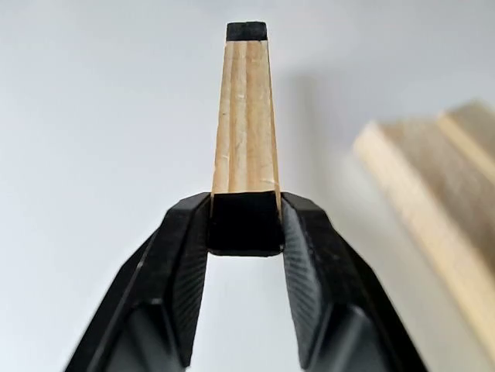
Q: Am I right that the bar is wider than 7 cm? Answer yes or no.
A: no
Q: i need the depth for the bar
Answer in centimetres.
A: 11.8 cm, roughly.
